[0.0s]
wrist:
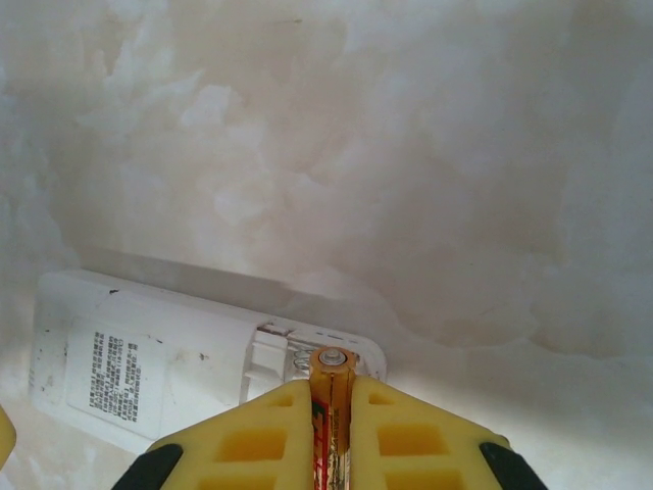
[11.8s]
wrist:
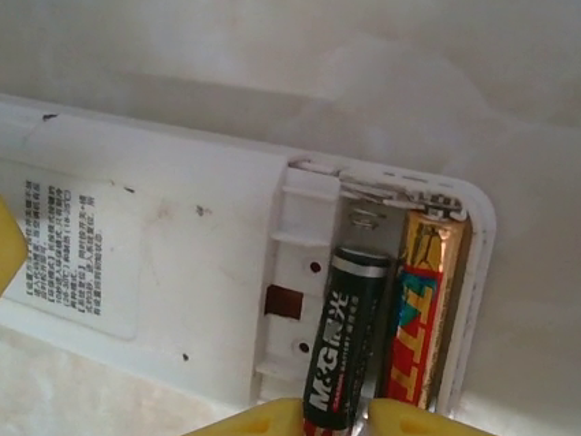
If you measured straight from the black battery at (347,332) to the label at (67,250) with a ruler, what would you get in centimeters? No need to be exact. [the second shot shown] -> 6 centimetres.
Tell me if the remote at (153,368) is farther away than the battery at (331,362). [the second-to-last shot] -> Yes.
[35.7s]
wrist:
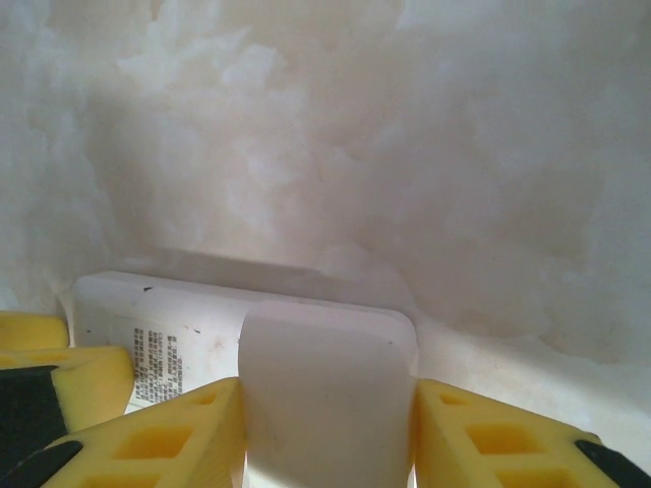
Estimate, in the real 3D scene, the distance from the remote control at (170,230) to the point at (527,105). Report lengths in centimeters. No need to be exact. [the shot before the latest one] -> 7 centimetres.
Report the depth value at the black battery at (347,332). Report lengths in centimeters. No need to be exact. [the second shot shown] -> 9 centimetres.
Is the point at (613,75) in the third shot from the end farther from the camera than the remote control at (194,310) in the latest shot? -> No.
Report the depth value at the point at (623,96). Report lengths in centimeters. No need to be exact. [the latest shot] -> 10 centimetres.
